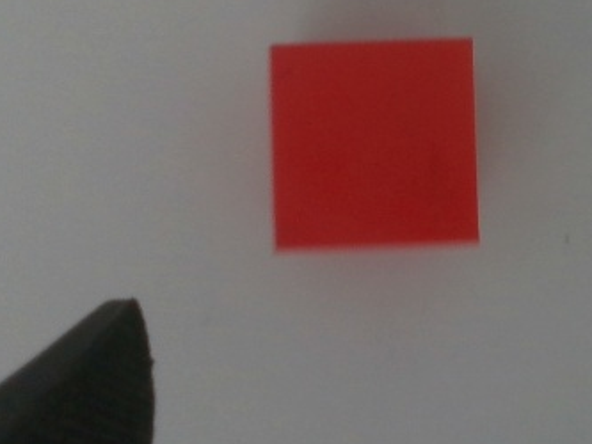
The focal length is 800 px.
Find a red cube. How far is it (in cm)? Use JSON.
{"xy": [376, 144], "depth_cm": 19.3}
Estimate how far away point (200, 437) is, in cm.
24.5
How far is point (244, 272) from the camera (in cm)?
24.9
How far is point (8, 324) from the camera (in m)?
0.247
